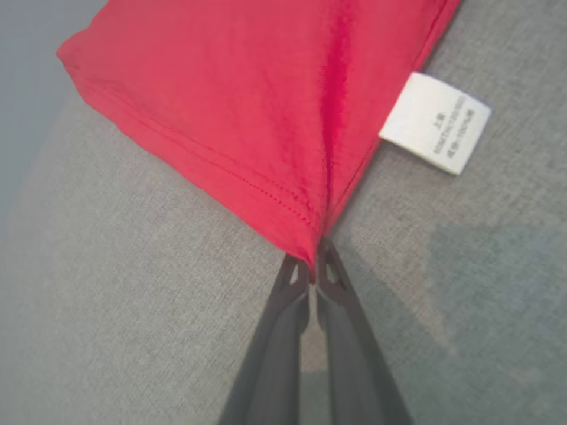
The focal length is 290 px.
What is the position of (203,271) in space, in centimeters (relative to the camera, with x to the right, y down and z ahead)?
(-3.8, 2.9, 14.8)

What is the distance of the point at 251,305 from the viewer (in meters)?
0.133

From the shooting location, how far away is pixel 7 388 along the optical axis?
235mm

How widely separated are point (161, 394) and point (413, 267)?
137 mm

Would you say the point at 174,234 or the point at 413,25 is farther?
the point at 174,234

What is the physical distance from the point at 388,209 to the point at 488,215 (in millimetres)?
35

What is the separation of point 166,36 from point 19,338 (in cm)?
24.5

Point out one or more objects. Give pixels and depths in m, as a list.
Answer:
- label (434, 123): 0.092 m

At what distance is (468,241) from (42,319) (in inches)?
10.66

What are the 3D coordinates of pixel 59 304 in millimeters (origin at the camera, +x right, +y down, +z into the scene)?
(-149, 62, 209)

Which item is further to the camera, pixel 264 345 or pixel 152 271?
pixel 152 271

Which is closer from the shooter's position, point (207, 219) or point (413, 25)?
point (413, 25)

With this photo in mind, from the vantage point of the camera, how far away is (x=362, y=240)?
113 mm

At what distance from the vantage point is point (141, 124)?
0.167 meters

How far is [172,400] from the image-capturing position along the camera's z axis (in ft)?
0.486

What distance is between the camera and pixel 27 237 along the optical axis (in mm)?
254

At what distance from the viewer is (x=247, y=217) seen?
0.414ft

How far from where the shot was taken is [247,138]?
13.0 cm
